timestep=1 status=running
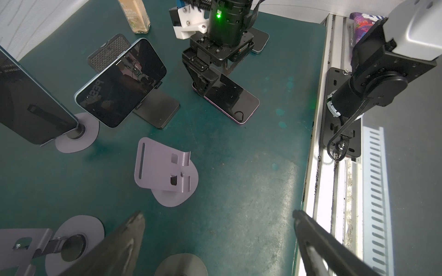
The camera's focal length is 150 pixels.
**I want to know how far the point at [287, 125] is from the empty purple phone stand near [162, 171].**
Close to 25.3 cm.

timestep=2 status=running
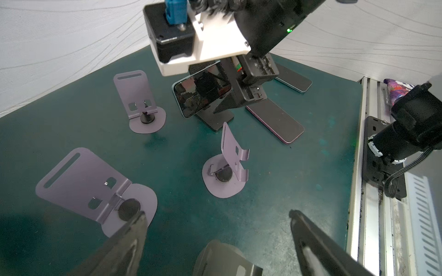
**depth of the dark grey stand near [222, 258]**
I'd say 15.8 cm.

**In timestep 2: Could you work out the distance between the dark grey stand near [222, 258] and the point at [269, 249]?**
That's roughly 12.1 cm.

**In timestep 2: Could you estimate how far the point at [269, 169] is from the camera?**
31.6 cm or so.

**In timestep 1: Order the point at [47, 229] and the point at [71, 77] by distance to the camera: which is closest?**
It's the point at [47, 229].

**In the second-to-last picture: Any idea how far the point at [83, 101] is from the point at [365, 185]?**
Somewhere around 47.2 cm.

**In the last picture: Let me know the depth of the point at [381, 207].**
I'd say 28.4 cm.

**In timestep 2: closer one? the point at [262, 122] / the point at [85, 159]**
The point at [85, 159], by the look of it.

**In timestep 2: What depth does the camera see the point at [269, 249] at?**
It's roughly 23.9 cm from the lens.

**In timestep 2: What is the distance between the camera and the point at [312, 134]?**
Looks like 37.5 cm.

